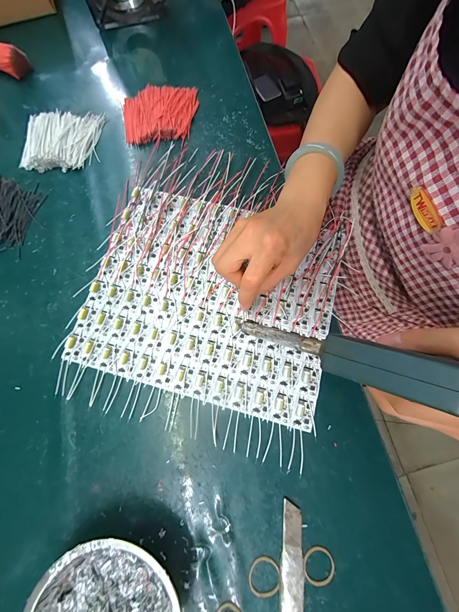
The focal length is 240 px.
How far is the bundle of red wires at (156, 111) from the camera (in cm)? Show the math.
Endpoints: (123, 107), (198, 107)
Actual size ≈ 11.1 cm
Size in pixels = 198 - 123 = 75 px
Depth = focal length * actual size / size in pixels = 240 * 11.1 / 75 = 35.5 cm
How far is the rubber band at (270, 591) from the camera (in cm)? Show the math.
Endpoints: (264, 555), (264, 599)
Actual size ≈ 4.1 cm
Size in pixels = 599 - 555 = 44 px
Depth = focal length * actual size / size in pixels = 240 * 4.1 / 44 = 22.4 cm
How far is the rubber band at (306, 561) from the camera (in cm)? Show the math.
Endpoints: (319, 545), (319, 587)
Actual size ≈ 4.1 cm
Size in pixels = 587 - 545 = 42 px
Depth = focal length * actual size / size in pixels = 240 * 4.1 / 42 = 23.4 cm
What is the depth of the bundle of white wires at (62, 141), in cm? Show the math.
Endpoints: (19, 166), (104, 115)
Actual size ≈ 14.4 cm
Size in pixels = sqrt((104 - 19)^2 + (166 - 115)^2) = 99 px
Depth = focal length * actual size / size in pixels = 240 * 14.4 / 99 = 34.9 cm
